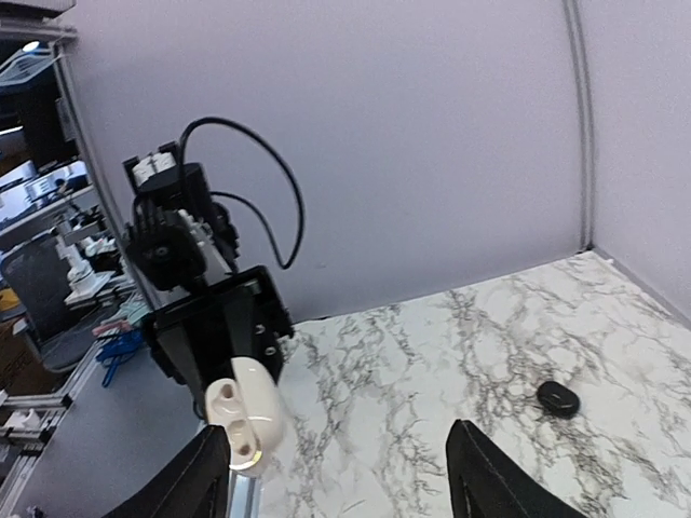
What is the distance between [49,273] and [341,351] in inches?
84.24

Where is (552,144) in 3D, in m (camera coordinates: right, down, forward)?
(0.456, -0.237, 0.670)

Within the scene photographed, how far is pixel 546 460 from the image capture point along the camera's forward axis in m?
0.346

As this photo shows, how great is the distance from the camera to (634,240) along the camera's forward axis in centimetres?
58.5

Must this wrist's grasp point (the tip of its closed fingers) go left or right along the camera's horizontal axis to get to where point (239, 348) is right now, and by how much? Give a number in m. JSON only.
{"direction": "left", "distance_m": 0.057}

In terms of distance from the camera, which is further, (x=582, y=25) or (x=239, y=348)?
(x=582, y=25)

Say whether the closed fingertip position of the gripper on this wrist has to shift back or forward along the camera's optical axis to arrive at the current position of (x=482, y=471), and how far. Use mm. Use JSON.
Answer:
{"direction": "back", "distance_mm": 24}

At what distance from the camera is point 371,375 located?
569 mm

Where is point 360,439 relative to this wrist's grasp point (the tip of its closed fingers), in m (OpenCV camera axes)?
(0.031, 0.195, 0.366)

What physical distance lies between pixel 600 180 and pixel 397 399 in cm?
63.5

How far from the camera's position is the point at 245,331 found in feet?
0.701

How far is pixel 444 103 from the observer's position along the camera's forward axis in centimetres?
63.7

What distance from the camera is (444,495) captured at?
1.155 feet

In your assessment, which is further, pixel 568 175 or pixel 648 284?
pixel 568 175

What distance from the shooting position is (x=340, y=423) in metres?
0.494

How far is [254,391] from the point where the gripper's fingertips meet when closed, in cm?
8.2

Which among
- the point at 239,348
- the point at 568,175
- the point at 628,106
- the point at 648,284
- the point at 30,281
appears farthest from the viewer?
the point at 30,281

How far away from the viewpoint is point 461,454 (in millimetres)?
85

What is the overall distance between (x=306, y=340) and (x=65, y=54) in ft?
2.531

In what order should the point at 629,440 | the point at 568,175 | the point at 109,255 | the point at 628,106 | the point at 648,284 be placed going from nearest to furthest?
the point at 629,440
the point at 628,106
the point at 648,284
the point at 568,175
the point at 109,255

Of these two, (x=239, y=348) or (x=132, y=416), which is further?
(x=132, y=416)

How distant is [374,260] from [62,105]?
835 mm

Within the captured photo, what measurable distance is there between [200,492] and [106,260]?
141.7cm

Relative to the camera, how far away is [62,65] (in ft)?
1.766

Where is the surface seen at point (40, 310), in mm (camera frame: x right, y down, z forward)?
(-1755, 318, 1714)

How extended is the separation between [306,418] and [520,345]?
35.3 cm

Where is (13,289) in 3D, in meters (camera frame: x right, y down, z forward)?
(-1.904, 0.195, 1.617)
